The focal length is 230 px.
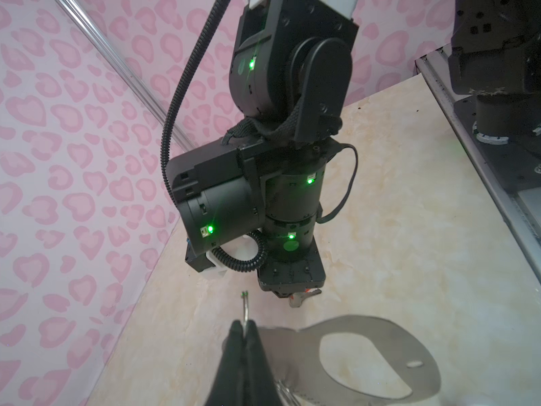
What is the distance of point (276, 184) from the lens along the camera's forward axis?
176 millimetres

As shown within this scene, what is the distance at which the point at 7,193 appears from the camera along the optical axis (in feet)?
1.35

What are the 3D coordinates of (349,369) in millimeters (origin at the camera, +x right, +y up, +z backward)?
(89, -179, -276)

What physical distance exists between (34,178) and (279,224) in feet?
1.98

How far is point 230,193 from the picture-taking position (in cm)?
15.4

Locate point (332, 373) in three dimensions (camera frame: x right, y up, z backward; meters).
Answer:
(0.071, -0.188, -0.281)

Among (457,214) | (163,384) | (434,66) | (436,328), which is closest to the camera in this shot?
(436,328)

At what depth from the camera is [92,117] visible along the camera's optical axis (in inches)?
23.05

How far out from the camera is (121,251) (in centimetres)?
58.5

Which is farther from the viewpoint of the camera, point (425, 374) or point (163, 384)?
point (163, 384)

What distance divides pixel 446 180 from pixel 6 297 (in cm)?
79.8

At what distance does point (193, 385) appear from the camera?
1.144 feet

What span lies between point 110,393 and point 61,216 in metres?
0.38

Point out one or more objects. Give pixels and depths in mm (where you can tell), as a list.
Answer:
- table (417, 211): 359 mm
- keyring (425, 383)

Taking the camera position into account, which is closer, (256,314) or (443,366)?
(443,366)

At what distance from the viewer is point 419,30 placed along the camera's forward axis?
1.861 ft

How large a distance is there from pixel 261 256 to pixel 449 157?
13.86 inches

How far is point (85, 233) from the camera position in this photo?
51.7 cm
